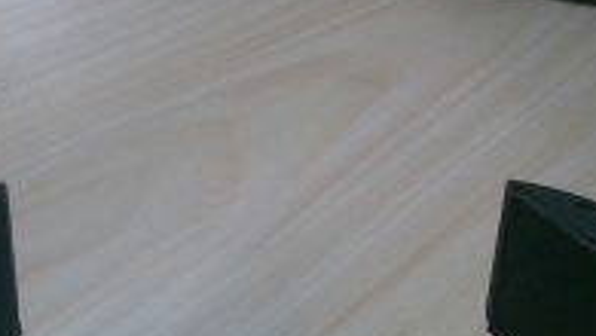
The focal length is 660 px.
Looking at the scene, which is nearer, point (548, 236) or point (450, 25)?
point (548, 236)

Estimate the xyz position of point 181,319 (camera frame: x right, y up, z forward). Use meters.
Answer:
(-0.027, -0.035, 0.149)

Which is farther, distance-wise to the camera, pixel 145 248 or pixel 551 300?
pixel 145 248

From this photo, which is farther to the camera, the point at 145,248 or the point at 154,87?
the point at 154,87

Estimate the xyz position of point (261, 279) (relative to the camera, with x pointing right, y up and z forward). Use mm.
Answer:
(-9, -27, 160)

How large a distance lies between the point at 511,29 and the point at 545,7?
0.071 ft

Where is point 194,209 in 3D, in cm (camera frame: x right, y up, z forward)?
(-2.7, -1.1, 16.7)

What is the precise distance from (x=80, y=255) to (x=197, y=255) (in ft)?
0.092

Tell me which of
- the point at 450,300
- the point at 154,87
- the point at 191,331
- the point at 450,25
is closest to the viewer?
the point at 191,331

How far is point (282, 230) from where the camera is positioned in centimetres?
17.0

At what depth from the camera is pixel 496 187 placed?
19.7cm

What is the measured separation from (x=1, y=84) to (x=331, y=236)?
3.97 inches

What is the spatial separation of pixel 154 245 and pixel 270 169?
0.040 m

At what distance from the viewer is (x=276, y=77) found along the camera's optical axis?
0.669ft

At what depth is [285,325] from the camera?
0.155 meters

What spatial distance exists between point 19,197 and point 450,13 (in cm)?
16.0

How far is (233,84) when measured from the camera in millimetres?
198

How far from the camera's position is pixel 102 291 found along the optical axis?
0.148m

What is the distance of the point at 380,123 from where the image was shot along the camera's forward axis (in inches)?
7.94

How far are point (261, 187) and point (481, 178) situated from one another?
64 mm

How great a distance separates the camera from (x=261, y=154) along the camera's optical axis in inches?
7.24

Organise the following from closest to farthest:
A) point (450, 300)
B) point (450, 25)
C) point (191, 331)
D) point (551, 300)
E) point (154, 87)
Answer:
point (551, 300), point (191, 331), point (450, 300), point (154, 87), point (450, 25)

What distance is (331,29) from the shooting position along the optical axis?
0.224m
